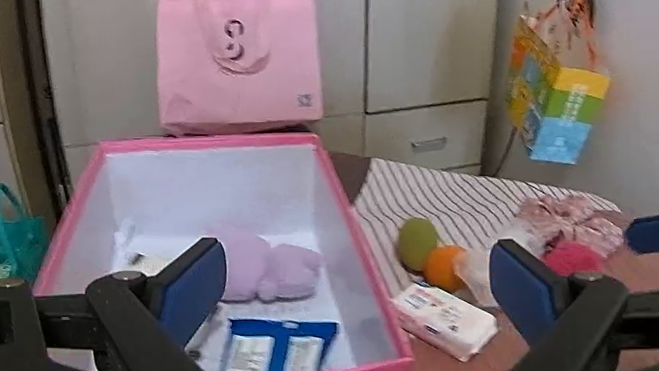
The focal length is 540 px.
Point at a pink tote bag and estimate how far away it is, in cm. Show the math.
Pixel: (239, 64)
Opposite edges: (157, 30), (315, 20)
Size in pixels = sqrt((315 - 157)**2 + (30 - 20)**2) = 158 px
Real size ~ 31.0 cm
Depth = focal length * real size / size in pixels = 540 * 31.0 / 158 = 105.9 cm
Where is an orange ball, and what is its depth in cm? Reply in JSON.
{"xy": [445, 265], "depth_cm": 43.5}
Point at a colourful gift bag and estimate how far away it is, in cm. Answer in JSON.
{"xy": [559, 103], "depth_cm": 90.6}
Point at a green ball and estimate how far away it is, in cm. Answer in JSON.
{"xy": [417, 240], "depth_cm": 47.2}
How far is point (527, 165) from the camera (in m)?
1.253
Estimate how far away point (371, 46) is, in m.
1.212
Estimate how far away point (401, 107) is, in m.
1.297
